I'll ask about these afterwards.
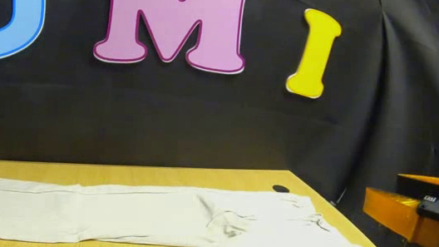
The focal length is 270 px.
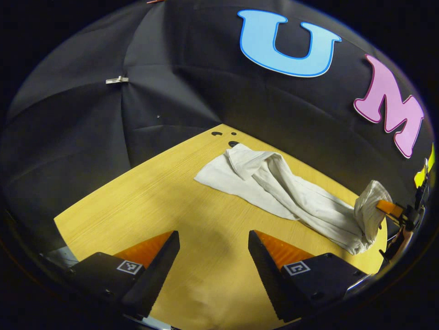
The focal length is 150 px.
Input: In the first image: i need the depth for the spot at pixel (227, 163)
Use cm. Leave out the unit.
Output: 74
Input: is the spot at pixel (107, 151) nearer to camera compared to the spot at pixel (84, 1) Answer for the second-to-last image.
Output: no
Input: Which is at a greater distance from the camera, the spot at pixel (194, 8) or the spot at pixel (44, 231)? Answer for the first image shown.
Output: spot at pixel (194, 8)
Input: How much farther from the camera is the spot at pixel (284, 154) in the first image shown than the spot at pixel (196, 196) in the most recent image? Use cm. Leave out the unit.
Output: 44
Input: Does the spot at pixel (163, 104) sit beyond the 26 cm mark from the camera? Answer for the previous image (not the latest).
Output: yes
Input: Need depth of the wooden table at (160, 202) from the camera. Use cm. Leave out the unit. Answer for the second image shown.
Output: 31
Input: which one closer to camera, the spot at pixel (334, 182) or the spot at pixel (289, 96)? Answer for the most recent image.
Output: spot at pixel (289, 96)
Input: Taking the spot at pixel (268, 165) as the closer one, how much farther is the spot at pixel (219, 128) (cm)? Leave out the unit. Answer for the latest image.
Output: 27
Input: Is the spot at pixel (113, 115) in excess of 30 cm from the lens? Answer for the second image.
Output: yes
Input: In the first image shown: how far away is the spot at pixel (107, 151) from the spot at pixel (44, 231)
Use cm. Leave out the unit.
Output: 29
